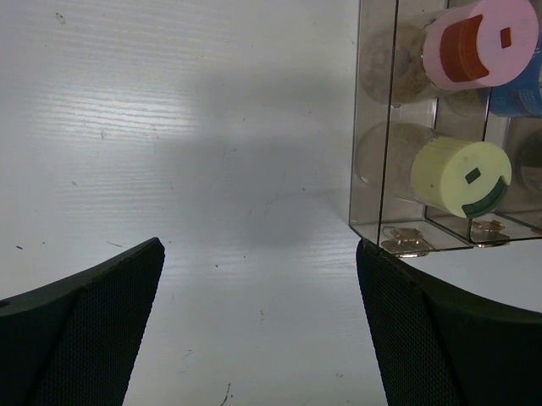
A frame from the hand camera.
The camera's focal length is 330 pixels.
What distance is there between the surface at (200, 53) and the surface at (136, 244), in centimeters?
16.0
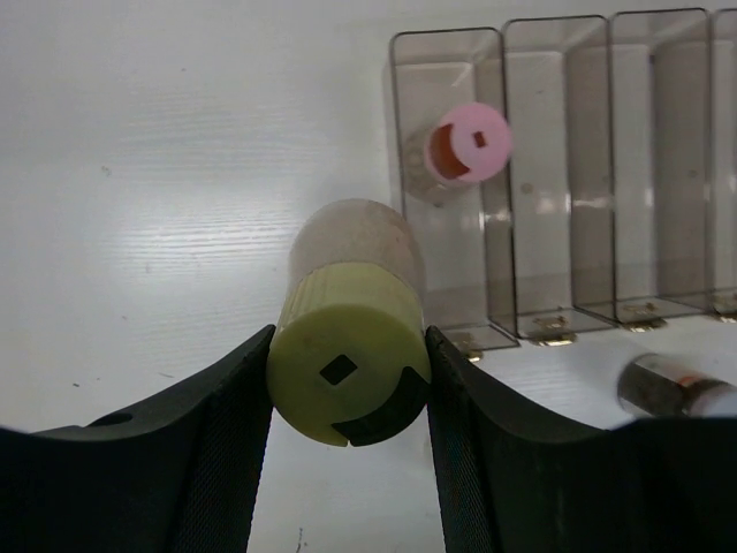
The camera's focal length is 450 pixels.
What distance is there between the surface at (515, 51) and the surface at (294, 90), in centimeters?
18.3
